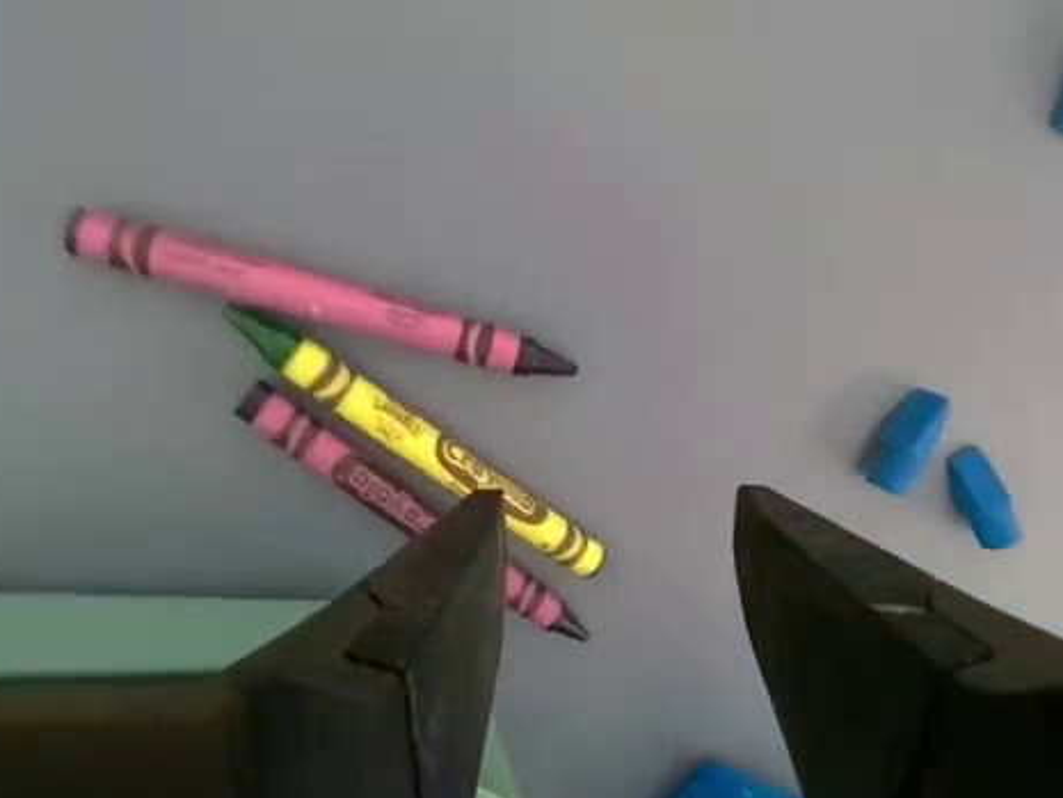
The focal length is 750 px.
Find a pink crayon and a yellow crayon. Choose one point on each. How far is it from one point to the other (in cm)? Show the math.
Pink crayon: at (147, 250), depth ≈ 12.6 cm
Yellow crayon: at (293, 353), depth ≈ 13.7 cm
Difference across the image ≈ 2.7 cm
Depth difference = 13.7 - 12.6 = 1.1 cm
Distance = √(difference across the image² + depth difference²) = √(2.7² + 1.1²) = 2.9 cm
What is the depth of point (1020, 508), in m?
0.193
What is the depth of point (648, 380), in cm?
16.0
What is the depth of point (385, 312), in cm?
13.8
